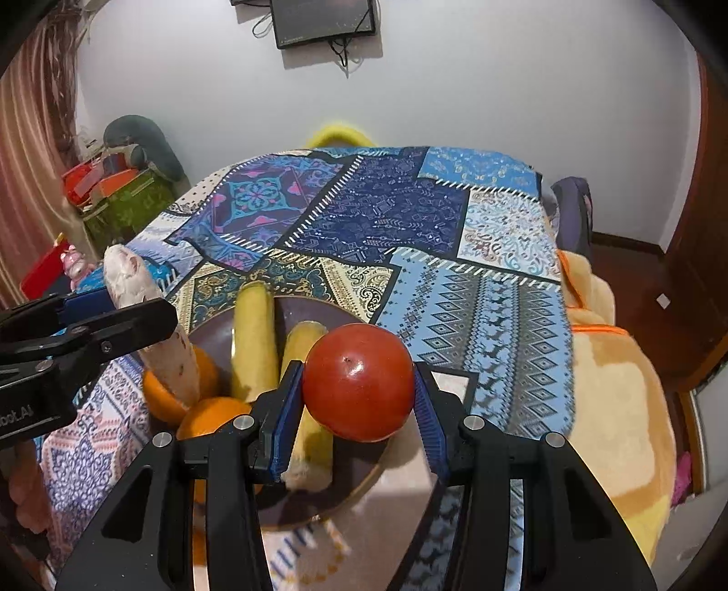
Question: How far does the camera sit from pixel (439,104)?
[A] 1954 millimeters [B] 2891 millimeters [C] 1321 millimeters [D] 893 millimeters
Answer: [D] 893 millimeters

Question: Which would the camera see as farther away: pixel (565,448) or pixel (276,68)?
[A] pixel (276,68) [B] pixel (565,448)
Answer: [A] pixel (276,68)

Question: Tell me how far into the scene pixel (439,310) sits, measured from the camera.
[A] 171 millimeters [B] 241 millimeters
Answer: [B] 241 millimeters

Question: Farther one, pixel (250,344) or pixel (230,74)?
[A] pixel (230,74) [B] pixel (250,344)
Answer: [A] pixel (230,74)

Question: Pixel (345,141) — depth?
[A] 595 millimeters [B] 1877 millimeters [C] 1056 millimeters [D] 3334 millimeters
Answer: [C] 1056 millimeters

Question: How far off is pixel (230,74) from pixel (565,448)?
[A] 3005 millimeters [B] 2093 millimeters [C] 1457 millimeters
Answer: [C] 1457 millimeters

